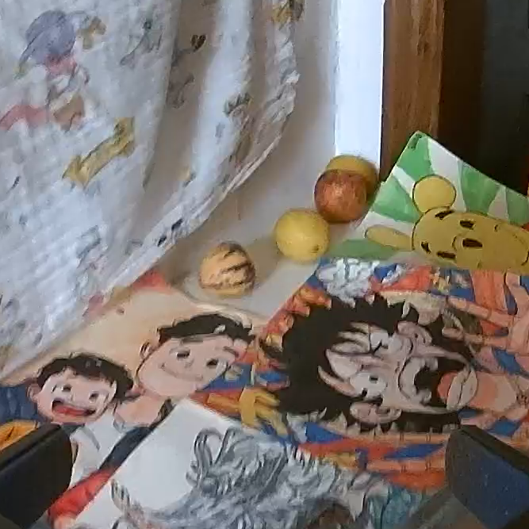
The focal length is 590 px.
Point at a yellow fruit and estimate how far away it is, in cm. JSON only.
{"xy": [300, 232], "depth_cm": 59.7}
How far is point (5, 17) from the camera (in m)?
0.319
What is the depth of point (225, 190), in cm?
57.1
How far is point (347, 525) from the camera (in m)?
0.323
